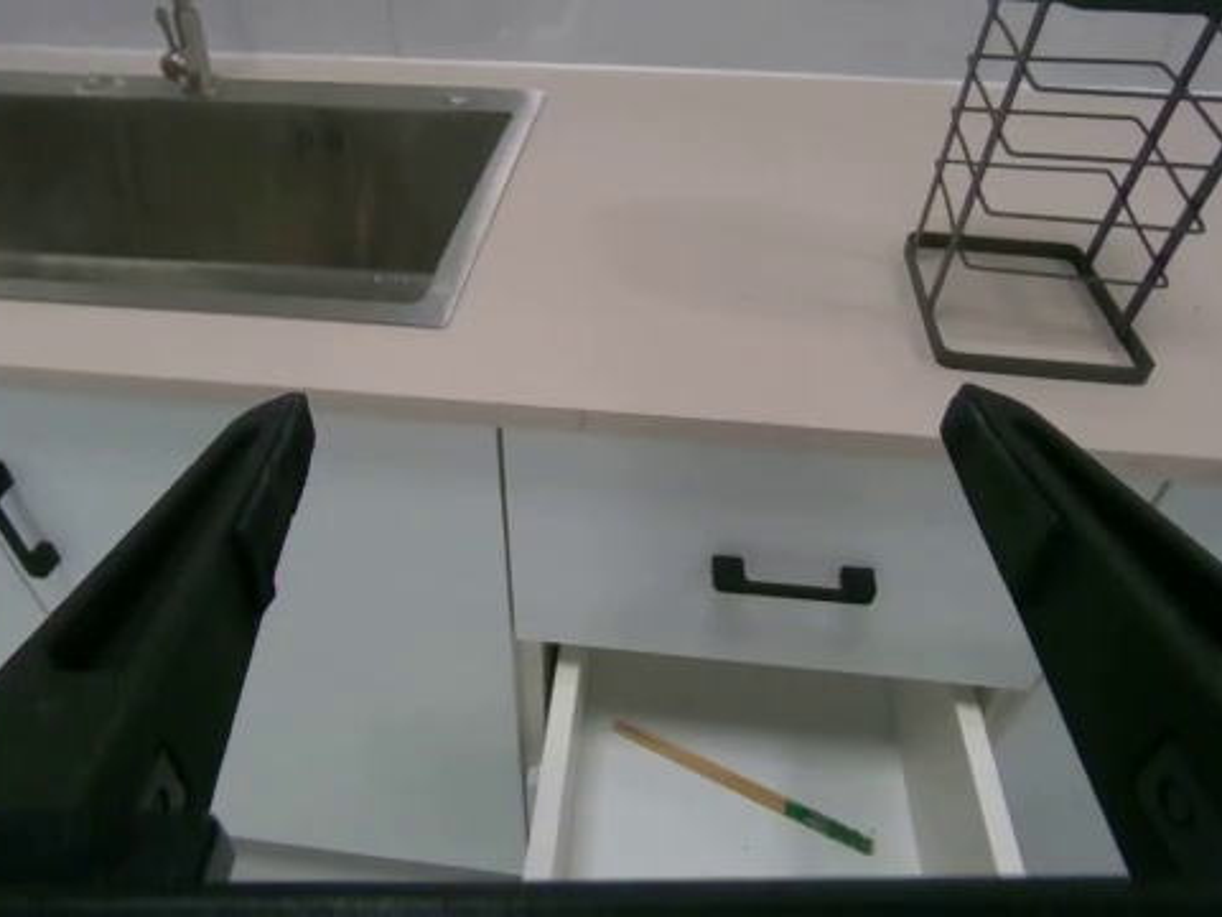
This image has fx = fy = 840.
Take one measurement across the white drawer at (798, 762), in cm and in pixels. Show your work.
True span ≈ 32.3 cm
Edge pixels: (543, 762), (994, 762)
Span in the image = 994 - 543 = 451 px
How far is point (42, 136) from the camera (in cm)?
85.0
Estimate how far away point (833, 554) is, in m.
0.52
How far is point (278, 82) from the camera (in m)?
0.86
